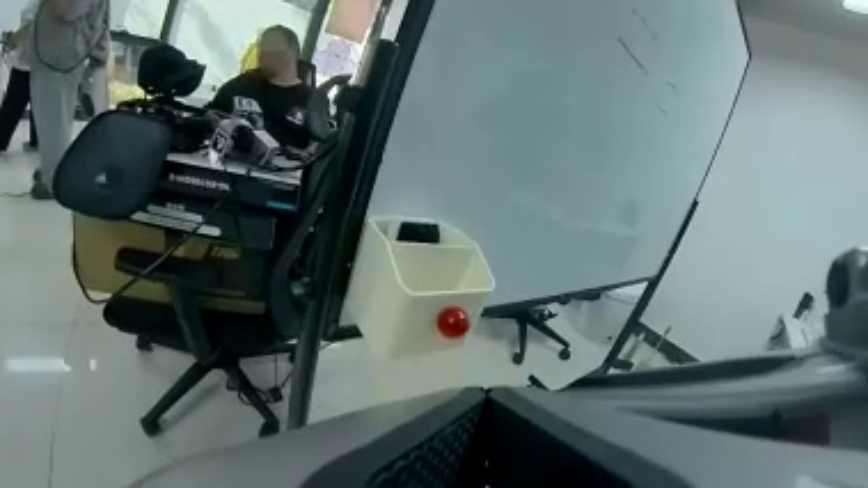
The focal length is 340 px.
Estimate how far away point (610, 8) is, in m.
0.42
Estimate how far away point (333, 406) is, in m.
1.08
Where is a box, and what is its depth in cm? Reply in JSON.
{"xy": [420, 282], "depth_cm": 35.7}
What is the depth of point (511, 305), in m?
0.56
